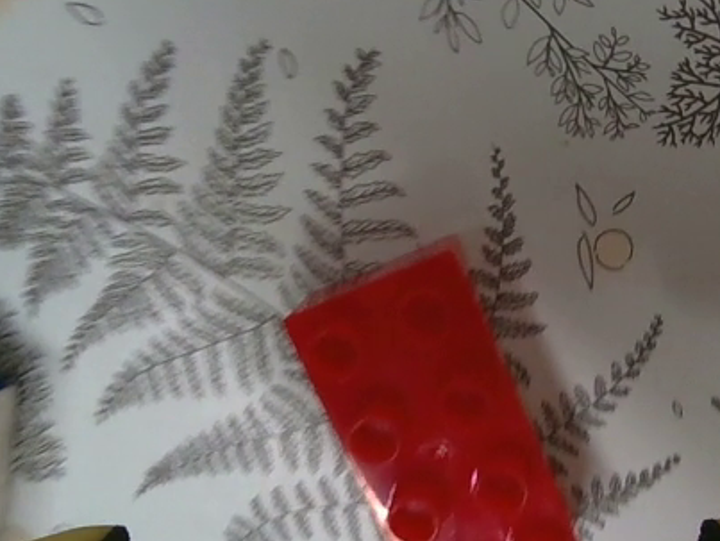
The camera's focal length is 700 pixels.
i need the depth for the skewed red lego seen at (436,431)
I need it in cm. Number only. 11.6
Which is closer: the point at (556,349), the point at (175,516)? point at (556,349)
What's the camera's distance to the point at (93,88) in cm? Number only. 13.5
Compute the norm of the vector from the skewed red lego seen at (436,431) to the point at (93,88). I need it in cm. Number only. 9.0
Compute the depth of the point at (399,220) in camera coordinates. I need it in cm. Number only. 13.0
